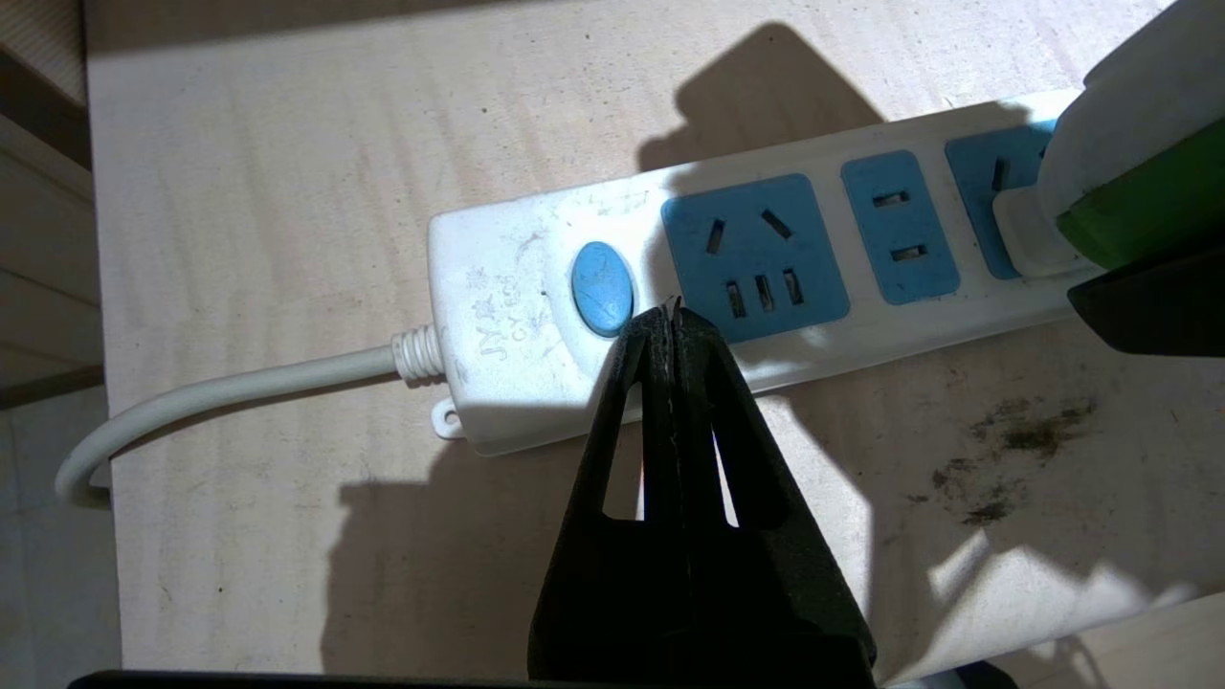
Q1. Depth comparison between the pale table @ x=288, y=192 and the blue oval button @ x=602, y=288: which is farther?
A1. The pale table

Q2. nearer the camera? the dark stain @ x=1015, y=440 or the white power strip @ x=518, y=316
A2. The white power strip

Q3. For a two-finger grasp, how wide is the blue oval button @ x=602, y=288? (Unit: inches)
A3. About 0.5 in

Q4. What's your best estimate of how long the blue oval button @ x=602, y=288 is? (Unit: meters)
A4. About 0.023 m

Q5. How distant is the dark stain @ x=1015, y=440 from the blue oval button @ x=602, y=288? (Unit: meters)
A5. About 0.124 m

